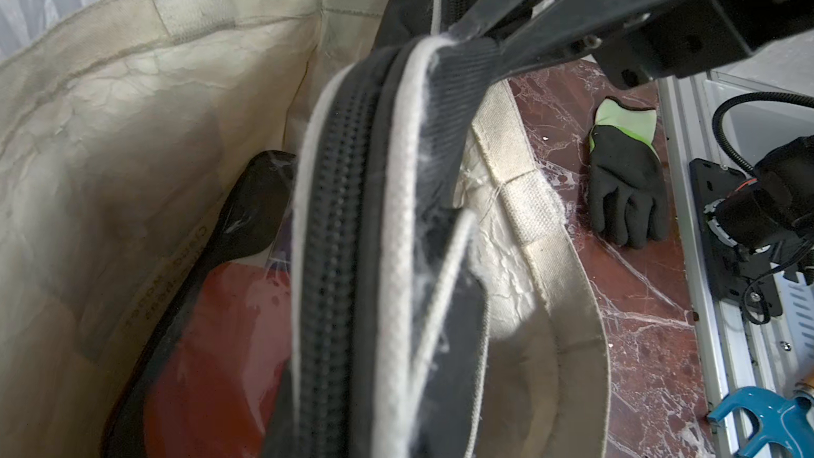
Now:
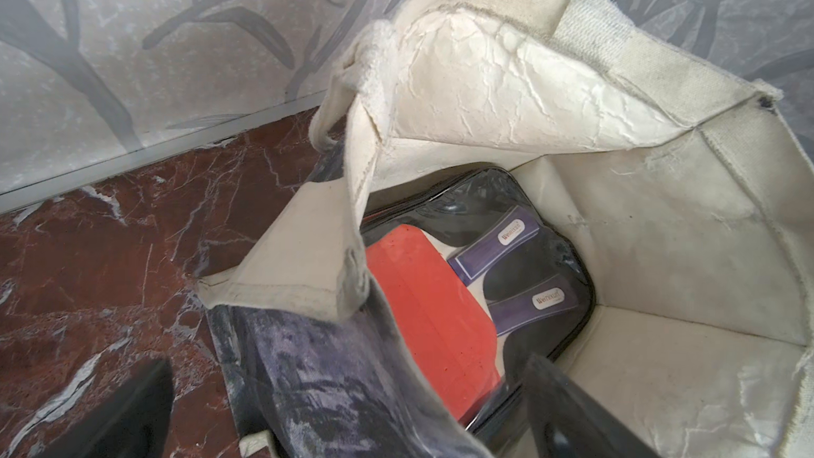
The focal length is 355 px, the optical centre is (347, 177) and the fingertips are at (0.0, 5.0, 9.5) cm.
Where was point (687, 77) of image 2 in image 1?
out of view
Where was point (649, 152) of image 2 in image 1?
[319, 48]
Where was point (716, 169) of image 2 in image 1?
[356, 20]
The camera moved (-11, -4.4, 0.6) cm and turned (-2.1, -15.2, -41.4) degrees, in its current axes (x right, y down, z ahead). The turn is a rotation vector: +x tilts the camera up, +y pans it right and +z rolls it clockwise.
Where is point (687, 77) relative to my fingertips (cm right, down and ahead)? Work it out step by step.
In image 1: out of view, so can't triangulate
Depth ≈ 20.1 cm
Right of the camera ≈ 19.4 cm
Down from the camera ≈ -5.3 cm
Offset = (right, down, depth) − fingertips = (19.4, -5.3, 20.1) − (0.0, 5.0, 9.5) = (19.4, -10.3, 10.6) cm
If I closed now, would that point be between the fingertips? no
